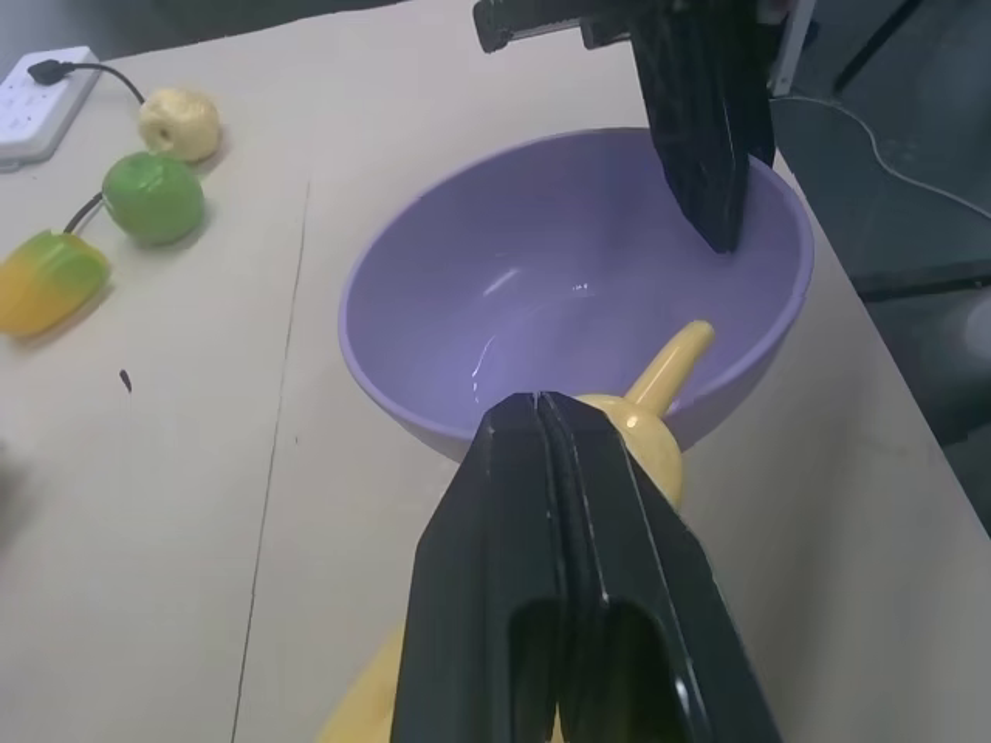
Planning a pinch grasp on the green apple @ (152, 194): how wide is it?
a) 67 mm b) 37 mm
a)
